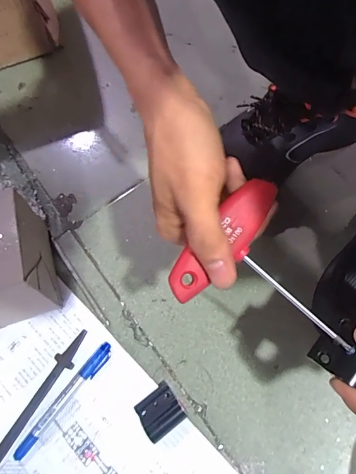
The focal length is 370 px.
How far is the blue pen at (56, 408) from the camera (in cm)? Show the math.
Edges: (110, 346), (13, 456)
Physical size across the line of sight ≈ 14.8 cm
Size in pixels = √((110 - 13)² + (456 - 346)²) = 147 px
Depth = focal length × physical size / size in pixels = 370 × 14.8 / 147 = 37.3 cm
